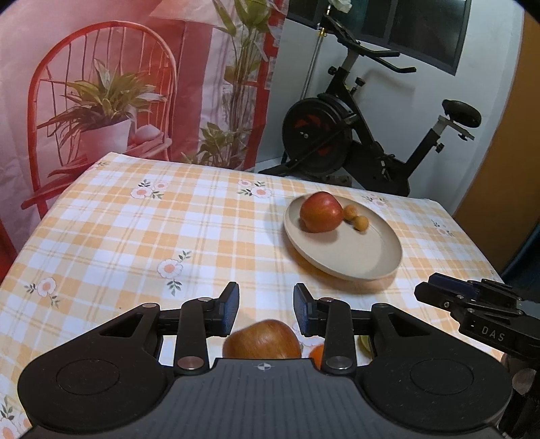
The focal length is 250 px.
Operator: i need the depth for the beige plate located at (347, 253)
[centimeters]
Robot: About 36.3 centimeters.
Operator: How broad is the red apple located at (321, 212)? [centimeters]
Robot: About 5.9 centimeters.
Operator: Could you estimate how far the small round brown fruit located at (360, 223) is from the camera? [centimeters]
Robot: About 40.5 centimeters.
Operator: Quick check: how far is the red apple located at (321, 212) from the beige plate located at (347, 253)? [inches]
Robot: About 3.0 inches.
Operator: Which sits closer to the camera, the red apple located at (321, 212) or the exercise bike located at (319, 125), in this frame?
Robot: The red apple.
